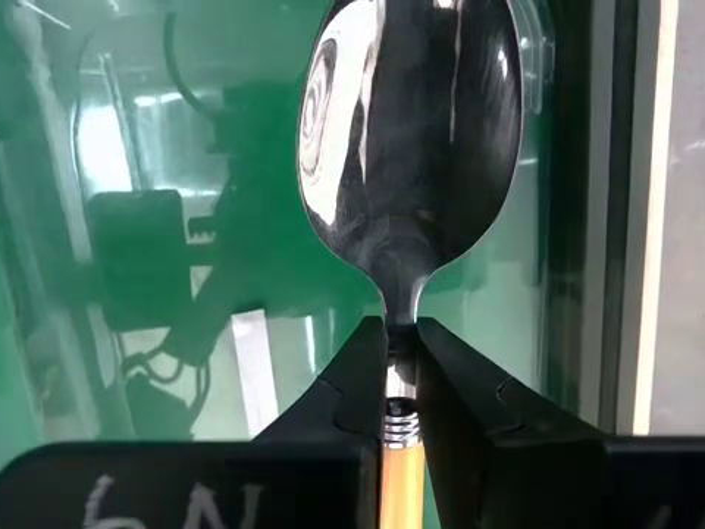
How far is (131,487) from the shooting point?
0.034 m

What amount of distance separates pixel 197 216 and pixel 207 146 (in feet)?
0.062

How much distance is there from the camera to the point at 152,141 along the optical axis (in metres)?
0.124

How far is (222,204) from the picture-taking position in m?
0.130

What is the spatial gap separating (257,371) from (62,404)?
55mm

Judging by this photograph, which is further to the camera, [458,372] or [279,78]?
[279,78]

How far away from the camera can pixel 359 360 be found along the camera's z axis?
82 mm

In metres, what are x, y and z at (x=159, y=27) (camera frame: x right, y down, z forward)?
(-0.048, -0.059, 0.118)

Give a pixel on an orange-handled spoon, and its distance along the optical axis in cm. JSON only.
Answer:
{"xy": [409, 147], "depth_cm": 9.6}

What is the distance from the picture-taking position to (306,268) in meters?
0.137

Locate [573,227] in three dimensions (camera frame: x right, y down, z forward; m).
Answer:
(0.067, -0.011, 0.144)

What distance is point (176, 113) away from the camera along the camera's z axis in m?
0.123

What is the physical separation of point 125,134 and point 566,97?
120 mm

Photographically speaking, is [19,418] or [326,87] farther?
[19,418]

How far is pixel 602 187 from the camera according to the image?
0.141m

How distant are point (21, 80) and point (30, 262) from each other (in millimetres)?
45

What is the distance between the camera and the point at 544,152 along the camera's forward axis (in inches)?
5.41

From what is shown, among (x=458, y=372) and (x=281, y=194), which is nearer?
(x=458, y=372)
